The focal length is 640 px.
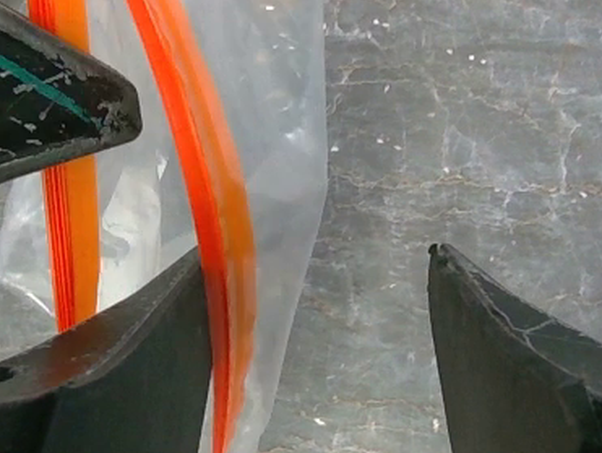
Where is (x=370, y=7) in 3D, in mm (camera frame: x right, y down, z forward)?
(42, -132, 371)

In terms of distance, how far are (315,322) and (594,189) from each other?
0.175 m

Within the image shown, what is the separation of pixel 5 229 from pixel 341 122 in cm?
19.0

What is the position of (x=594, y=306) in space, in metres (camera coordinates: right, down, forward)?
(0.160, 0.043, 0.340)

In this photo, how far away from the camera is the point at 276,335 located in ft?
1.098

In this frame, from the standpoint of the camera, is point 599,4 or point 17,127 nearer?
point 17,127

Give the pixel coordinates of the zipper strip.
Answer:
(226, 229)

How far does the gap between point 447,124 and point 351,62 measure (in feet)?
0.217

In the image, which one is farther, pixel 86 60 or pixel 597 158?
pixel 597 158

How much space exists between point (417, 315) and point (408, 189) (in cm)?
6.9

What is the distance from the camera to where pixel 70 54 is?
0.381 feet

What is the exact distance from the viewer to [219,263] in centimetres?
13.8

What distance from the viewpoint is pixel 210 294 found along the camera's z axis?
0.139m

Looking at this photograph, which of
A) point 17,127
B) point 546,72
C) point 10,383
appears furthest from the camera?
point 546,72

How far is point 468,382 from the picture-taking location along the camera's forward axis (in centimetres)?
11.3

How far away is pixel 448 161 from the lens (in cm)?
35.4

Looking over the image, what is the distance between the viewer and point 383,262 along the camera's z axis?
34.3 cm

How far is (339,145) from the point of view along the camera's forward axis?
1.163 feet
